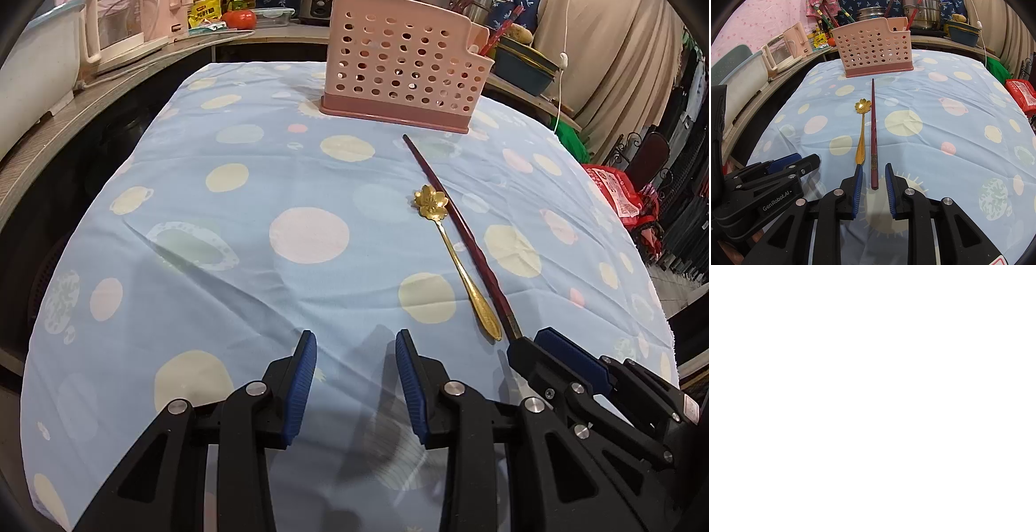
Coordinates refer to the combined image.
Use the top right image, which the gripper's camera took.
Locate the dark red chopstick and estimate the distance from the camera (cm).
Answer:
[872,130], 17.2 cm

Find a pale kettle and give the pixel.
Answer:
[780, 52]

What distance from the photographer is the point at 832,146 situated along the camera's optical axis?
0.558ft

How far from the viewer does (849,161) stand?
0.149 meters

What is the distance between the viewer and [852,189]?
0.082 meters

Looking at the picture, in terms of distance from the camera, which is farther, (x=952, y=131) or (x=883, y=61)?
(x=883, y=61)

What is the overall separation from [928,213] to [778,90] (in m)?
0.787

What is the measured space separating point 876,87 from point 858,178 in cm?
20.2

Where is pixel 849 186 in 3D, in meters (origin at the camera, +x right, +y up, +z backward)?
(-0.018, -0.036, -0.086)

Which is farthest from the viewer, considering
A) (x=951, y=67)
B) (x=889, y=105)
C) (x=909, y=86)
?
(x=951, y=67)

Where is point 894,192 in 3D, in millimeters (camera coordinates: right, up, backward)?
(14, -37, -79)

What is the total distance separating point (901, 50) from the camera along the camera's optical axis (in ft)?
0.799

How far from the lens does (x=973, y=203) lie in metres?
0.086

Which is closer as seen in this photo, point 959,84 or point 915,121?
point 915,121

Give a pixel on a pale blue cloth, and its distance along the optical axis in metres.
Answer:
(944, 130), 0.149 metres

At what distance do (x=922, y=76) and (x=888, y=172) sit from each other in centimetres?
24.1

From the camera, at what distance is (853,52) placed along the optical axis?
0.255 meters

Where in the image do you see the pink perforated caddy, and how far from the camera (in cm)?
(874,51), 25.3 cm

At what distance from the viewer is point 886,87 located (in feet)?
0.776

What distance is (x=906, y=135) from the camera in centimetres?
15.7
